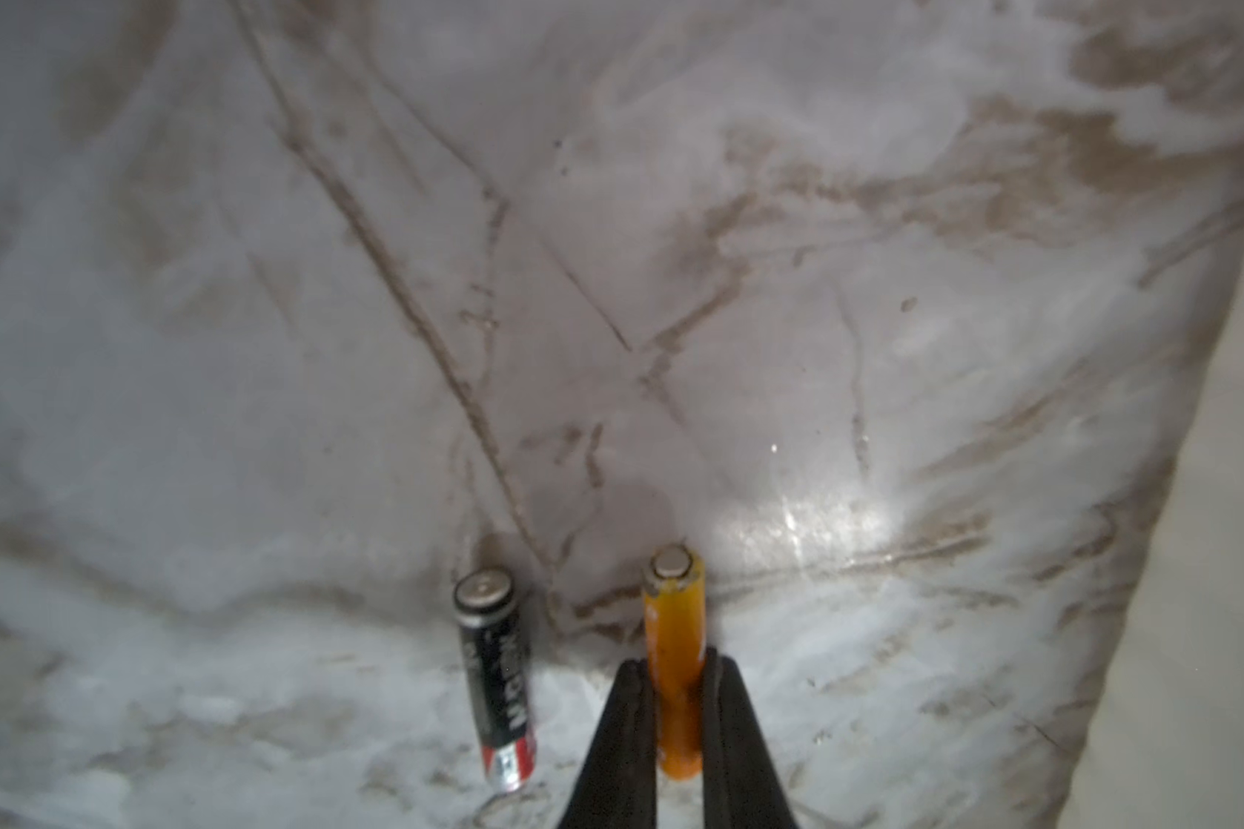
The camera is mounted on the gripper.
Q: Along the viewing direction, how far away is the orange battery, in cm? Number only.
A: 9
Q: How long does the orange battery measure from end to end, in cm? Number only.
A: 4
